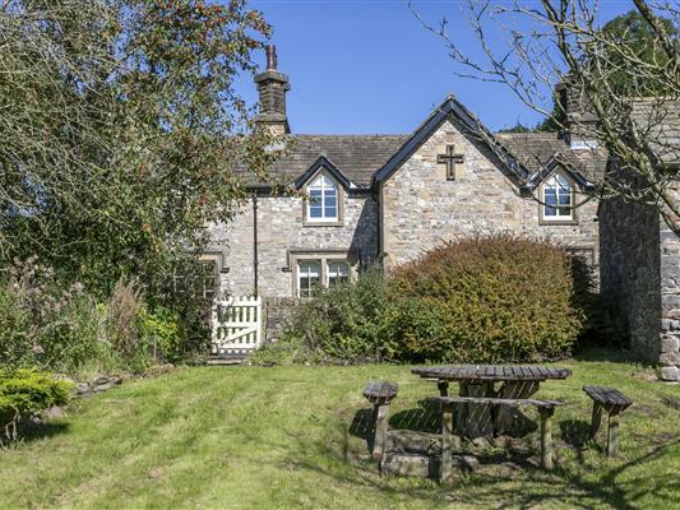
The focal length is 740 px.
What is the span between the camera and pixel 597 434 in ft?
28.7

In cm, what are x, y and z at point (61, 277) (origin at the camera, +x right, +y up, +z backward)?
(-497, -40, -1320)

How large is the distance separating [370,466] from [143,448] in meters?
2.57

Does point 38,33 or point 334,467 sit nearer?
point 334,467

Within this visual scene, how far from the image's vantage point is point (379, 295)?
49.3 ft

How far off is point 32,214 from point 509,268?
8.95 meters

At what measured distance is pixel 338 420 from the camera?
9703 millimetres

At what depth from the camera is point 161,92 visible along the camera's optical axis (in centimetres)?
1443

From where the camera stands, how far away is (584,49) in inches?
201

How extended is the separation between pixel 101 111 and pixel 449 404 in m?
8.16

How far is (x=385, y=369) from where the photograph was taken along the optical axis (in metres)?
13.5

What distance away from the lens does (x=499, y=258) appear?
15.0 metres

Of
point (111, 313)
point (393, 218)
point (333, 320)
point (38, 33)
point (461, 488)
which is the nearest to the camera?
point (461, 488)

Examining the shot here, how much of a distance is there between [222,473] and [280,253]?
56.1 ft

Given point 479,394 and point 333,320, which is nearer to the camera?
point 479,394

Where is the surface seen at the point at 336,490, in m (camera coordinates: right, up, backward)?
(-0.04, -2.31, -7.26)

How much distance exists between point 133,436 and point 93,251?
589cm

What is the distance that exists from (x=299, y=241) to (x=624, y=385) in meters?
14.5

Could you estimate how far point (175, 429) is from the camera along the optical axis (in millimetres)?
9180

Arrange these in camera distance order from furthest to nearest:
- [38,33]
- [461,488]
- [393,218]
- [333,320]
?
[393,218]
[333,320]
[38,33]
[461,488]

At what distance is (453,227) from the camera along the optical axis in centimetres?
2212

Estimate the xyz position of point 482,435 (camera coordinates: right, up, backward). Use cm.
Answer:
(171, -216, -887)
